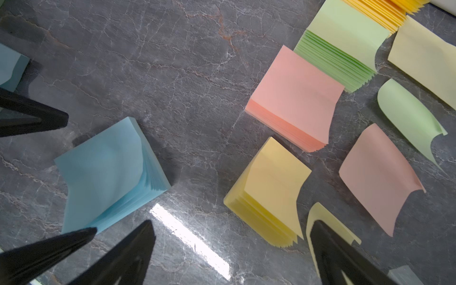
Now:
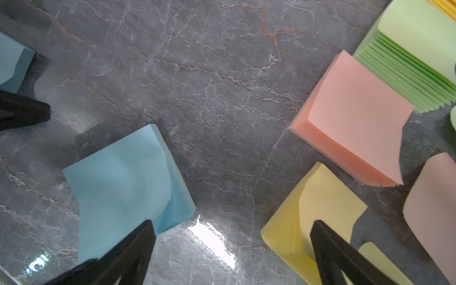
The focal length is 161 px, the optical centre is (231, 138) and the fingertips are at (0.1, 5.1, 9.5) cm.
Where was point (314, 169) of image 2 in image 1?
[265, 142]
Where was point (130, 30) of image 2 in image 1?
[110, 38]
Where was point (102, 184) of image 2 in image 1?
[88, 167]
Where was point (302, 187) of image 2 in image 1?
[254, 159]
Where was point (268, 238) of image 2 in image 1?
[231, 205]
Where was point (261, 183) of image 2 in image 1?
[223, 158]
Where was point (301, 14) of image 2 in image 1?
[251, 19]
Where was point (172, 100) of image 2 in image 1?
[145, 92]
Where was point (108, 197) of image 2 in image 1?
[92, 177]
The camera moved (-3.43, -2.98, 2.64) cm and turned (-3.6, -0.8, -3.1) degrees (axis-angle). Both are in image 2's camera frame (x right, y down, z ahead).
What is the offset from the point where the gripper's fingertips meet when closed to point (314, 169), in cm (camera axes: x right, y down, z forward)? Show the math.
Match in image 1: (265, 142)
Lens distortion: small
With the camera's turn undone = (265, 142) rotated by (3.6, 0.8, 3.1) degrees = (267, 134)
Parallax in x = 267 - 314 = -47 px
Pixels from centre = 267 - 231 = 36 px
Depth = (focal length × move right - pixels from centre × move ahead) / parallax = (161 × (-3.43) - 36 × 2.64) / (-47) = (-552.23 - 95.04) / (-47) = -647.27 / (-47) = 13.8 cm
Right of the camera ≈ 7.1 cm
Down from the camera ≈ 2.5 cm
From the fingertips = (right, down, depth) - fingertips = (7.1, 2.5, 13.8) - (0.1, 5.1, 9.5) = (7.0, -2.6, 4.3) cm
Between the fingers? no
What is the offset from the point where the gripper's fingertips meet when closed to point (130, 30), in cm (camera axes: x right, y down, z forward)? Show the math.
Match in image 1: (110, 38)
Lens distortion: small
With the camera's turn undone = (110, 38) rotated by (3.6, 0.8, 3.1) degrees = (114, 18)
Parallax in x = 114 - 130 = -16 px
Pixels from centre = 114 - 231 = -117 px
Depth = (focal length × move right - pixels from centre × move ahead) / parallax = (161 × (-3.43) - (-117) × 2.64) / (-16) = (-552.23 - (-308.88)) / (-16) = -243.35 / (-16) = 15.2 cm
Right of the camera ≈ -9.7 cm
Down from the camera ≈ -9.6 cm
From the fingertips = (right, down, depth) - fingertips = (-9.7, -9.6, 15.2) - (0.1, 5.1, 9.5) = (-9.8, -14.7, 5.7) cm
Between the fingers? no
